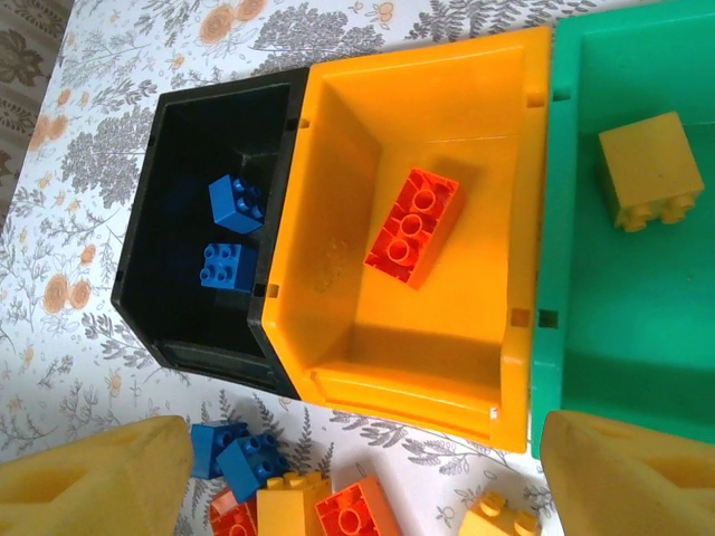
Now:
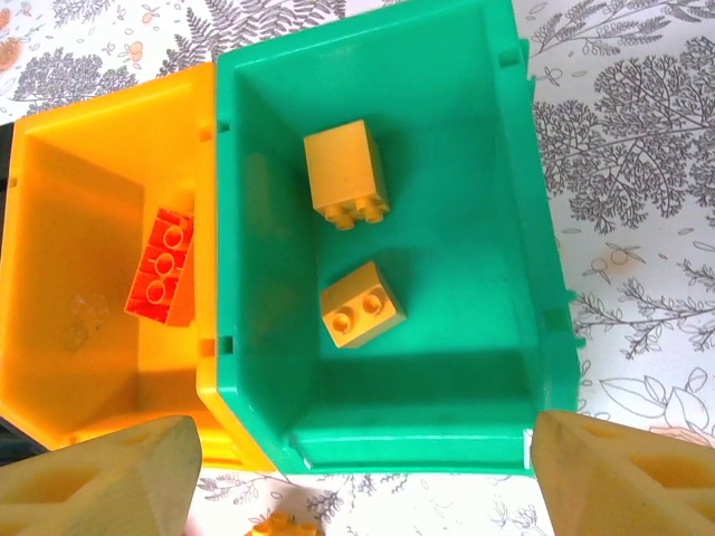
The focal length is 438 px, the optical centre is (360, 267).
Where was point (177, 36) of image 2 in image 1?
[432, 1]
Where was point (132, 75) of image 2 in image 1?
[378, 35]
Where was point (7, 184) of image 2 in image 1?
[298, 125]
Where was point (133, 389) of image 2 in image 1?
[349, 339]
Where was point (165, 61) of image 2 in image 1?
[417, 25]
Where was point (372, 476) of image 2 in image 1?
hidden
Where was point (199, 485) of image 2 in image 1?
[403, 444]
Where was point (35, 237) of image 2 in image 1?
[314, 178]
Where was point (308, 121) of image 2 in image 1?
[610, 101]
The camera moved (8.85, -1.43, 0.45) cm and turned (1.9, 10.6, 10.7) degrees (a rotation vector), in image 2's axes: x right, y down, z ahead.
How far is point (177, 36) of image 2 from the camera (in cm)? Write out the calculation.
Same point in image 1: (432, 1)
Lens distortion: small
Corrected for the turn = (432, 1) rotated by (-1.9, -10.6, -10.7) degrees = (302, 20)
Disparity in x = 302 - 177 = 125 px
Pixels from centre = 302 - 360 = -58 px
Depth = (focal length * move right - pixels from centre * move ahead) / disparity = (438 * 8.85 - (-58) * 0.45) / 125 = (3876.3 - (-26.1)) / 125 = 3902.4 / 125 = 31.2 cm
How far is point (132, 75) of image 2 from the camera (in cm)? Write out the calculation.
Same point in image 1: (378, 35)
Lens distortion: small
Corrected for the turn = (378, 35) rotated by (-1.9, -10.6, -10.7) degrees = (255, 57)
Disparity in x = 255 - 132 = 123 px
Pixels from centre = 255 - 360 = -105 px
Depth = (focal length * move right - pixels from centre * move ahead) / disparity = (438 * 8.85 - (-105) * 0.45) / 123 = (3876.3 - (-47.25)) / 123 = 3923.55 / 123 = 31.9 cm
